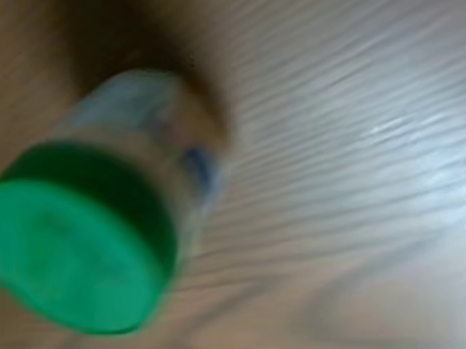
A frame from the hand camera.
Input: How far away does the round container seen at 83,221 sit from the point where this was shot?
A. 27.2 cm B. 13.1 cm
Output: B
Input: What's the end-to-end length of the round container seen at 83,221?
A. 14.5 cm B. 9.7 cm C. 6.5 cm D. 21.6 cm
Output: B
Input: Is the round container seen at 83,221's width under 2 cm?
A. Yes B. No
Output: B
